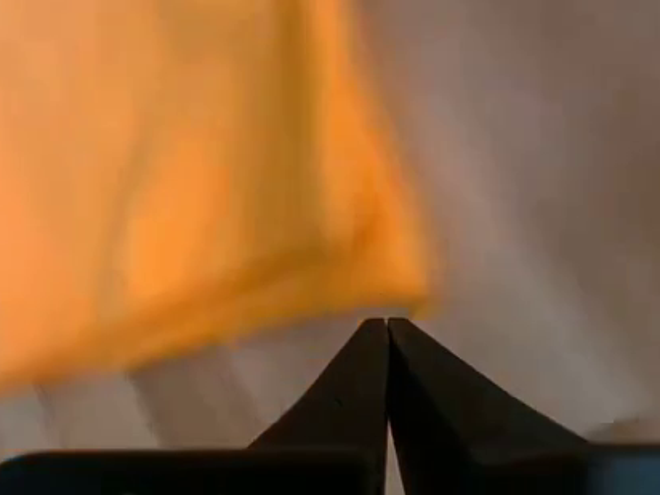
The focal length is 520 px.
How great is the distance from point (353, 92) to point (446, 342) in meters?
0.065

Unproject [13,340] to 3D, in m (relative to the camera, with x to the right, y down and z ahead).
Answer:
(-0.117, 0.034, 0.194)

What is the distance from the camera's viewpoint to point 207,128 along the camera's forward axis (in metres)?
0.144

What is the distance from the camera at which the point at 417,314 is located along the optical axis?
0.125 metres

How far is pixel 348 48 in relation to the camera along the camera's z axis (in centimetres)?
12.9

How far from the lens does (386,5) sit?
4.92 inches

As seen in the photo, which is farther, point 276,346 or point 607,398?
point 276,346

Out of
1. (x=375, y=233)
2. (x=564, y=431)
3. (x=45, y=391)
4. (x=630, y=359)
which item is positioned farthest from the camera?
(x=45, y=391)

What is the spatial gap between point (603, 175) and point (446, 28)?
0.157ft

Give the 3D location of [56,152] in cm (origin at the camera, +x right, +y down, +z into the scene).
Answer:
(-9.0, -3.1, 17.2)

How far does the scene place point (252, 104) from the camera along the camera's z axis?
0.138m

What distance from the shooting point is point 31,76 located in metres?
0.177

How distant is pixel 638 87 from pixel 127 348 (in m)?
0.157

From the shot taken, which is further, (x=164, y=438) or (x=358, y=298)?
(x=164, y=438)

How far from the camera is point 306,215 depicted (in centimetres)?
13.3

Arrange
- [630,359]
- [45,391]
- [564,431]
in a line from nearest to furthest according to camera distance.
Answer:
[564,431], [630,359], [45,391]

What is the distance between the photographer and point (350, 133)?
0.128 m

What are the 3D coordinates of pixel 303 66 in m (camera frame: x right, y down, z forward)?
(-0.007, -0.046, 0.132)

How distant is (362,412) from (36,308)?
161mm

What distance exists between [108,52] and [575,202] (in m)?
0.140

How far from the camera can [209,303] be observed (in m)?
0.150

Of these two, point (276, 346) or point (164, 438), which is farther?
point (164, 438)

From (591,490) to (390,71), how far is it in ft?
0.356
